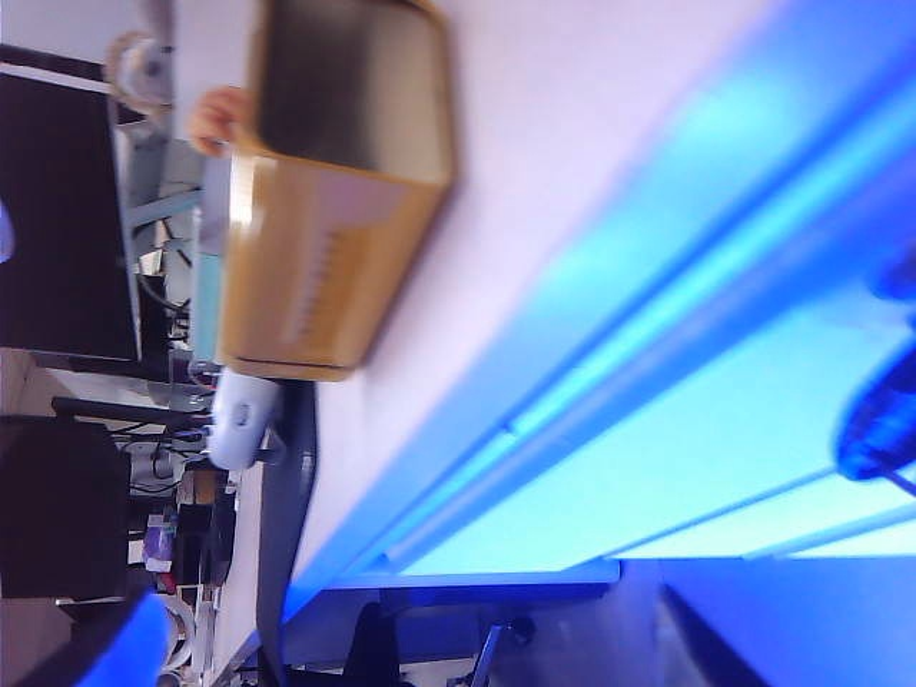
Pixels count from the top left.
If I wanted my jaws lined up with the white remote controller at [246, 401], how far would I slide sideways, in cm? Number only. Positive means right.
-14.9
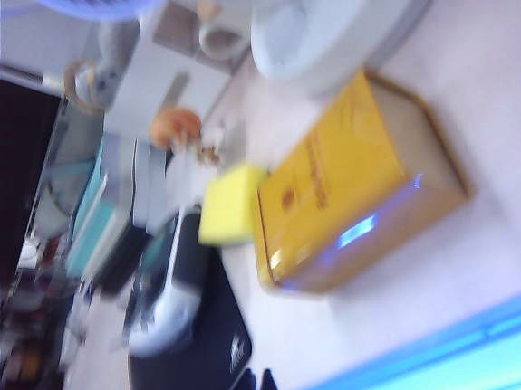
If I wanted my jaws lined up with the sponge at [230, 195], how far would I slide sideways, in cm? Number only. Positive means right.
-6.1
